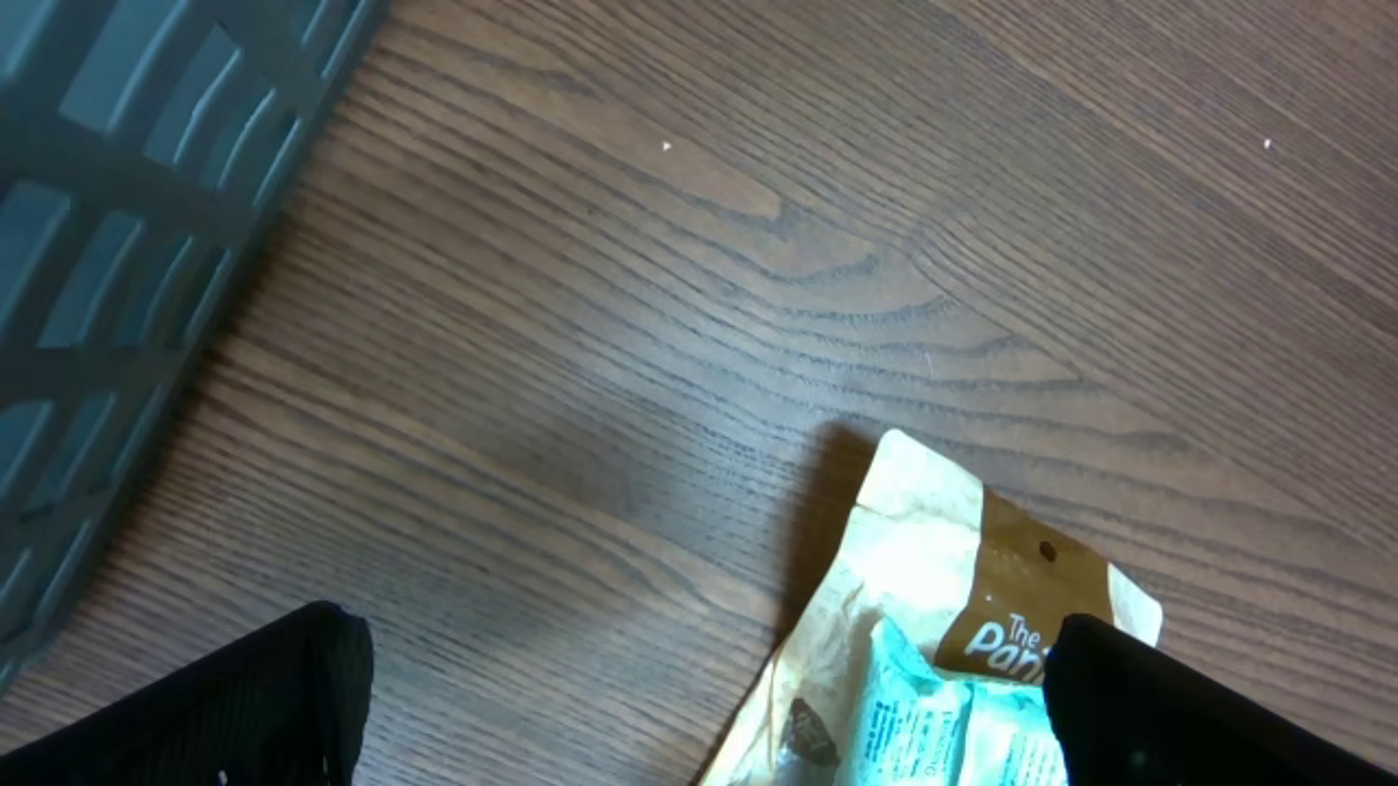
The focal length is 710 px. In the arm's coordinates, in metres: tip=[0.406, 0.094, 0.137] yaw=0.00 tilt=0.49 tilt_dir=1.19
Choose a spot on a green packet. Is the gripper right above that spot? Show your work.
Green packet: pixel (949, 730)
Spot straight below the gripper: (615, 491)
Gap right in the image ≈ 0.088 m
Gap up in the image ≈ -0.061 m
Image right, in the arm's axes = (cos(yaw), sin(yaw)) = (cos(0.00), sin(0.00)) = (1.000, 0.000)
Image up, in the arm's axes = (-sin(yaw), cos(yaw)) = (0.000, 1.000)
Move = gap right × image right + gap up × image up = 0.088 × (1.000, 0.000) + (-0.061) × (0.000, 1.000) = (0.088, -0.061) m
Goal = tip + move = (0.406, 0.094) + (0.088, -0.061) = (0.494, 0.033) m
Distance to move = √(0.088² + (-0.061)²) = 0.107 m
Lined up (within 0.02 m)? 0.107 ≥ 0.02, so no
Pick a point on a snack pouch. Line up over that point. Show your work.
Snack pouch: pixel (949, 566)
Spot straight below the gripper: (615, 491)
Gap right in the image ≈ 0.099 m
Gap up in the image ≈ -0.020 m
Image right, in the arm's axes = (cos(yaw), sin(yaw)) = (cos(0.00), sin(0.00)) = (1.000, 0.000)
Image up, in the arm's axes = (-sin(yaw), cos(yaw)) = (0.000, 1.000)
Move = gap right × image right + gap up × image up = 0.099 × (1.000, 0.000) + (-0.020) × (0.000, 1.000) = (0.099, -0.020) m
Goal = tip + move = (0.406, 0.094) + (0.099, -0.020) = (0.505, 0.074) m
Distance to move = √(0.099² + (-0.020)²) = 0.101 m
Already lined up (within 0.02 m)? 0.101 ≥ 0.02, so no
